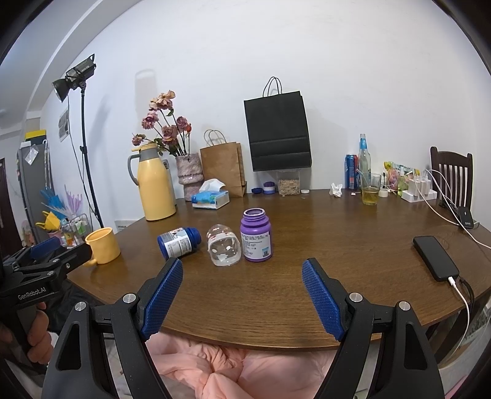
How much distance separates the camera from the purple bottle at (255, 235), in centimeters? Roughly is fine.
It's roughly 36 cm from the lens.
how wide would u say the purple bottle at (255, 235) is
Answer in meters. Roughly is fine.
Something like 0.06 m.
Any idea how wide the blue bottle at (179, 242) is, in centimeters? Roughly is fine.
Around 7 cm, I'd say.
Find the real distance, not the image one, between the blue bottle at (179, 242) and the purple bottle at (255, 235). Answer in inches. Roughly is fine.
They're about 7 in apart.
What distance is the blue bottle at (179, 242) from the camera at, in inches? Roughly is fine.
Maybe 16 in.
